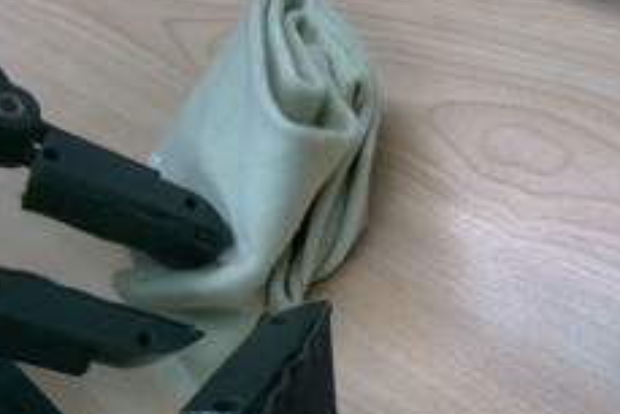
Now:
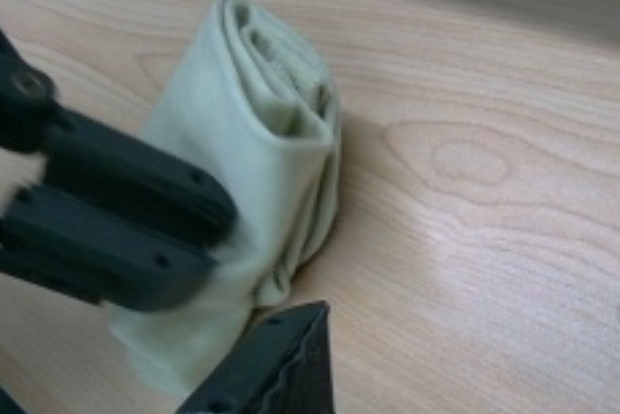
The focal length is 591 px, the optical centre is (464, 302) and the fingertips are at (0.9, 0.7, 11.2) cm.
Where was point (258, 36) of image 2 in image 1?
[305, 23]
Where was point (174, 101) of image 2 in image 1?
[209, 82]
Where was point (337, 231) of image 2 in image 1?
[377, 217]
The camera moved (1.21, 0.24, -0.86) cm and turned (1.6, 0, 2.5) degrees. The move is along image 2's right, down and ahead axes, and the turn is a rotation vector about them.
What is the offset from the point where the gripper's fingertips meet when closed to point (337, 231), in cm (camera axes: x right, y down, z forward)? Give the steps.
Same point in image 1: (377, 217)
Lens distortion: small
Corrected for the turn = (377, 217) rotated by (-1.6, 0, -2.5) degrees = (374, 238)
Shift in x = 374 − 337 = 37 px
Pixels from centre = 374 − 464 = -90 px
Depth = (focal length × move right − pixels from centre × move ahead) ÷ shift = (591 × 1.21 − (-90) × (-0.86)) ÷ 37 = (715.11 − 77.4) ÷ 37 = 637.71 ÷ 37 = 17.2 cm
Right of the camera = (x − centre x) × depth ÷ focal length = (337 − 464) × 17.2 ÷ 591 = -3.7 cm
Down from the camera = (y − centre y) × depth ÷ focal length = (231 − 302) × 17.2 ÷ 591 = -2.1 cm
Offset = (right, down, depth) − fingertips = (-3.7, -2.1, 17.2) − (0.9, 0.7, 11.2) = (-4.6, -2.8, 6.0) cm
If I closed now, would that point be between the fingertips? no
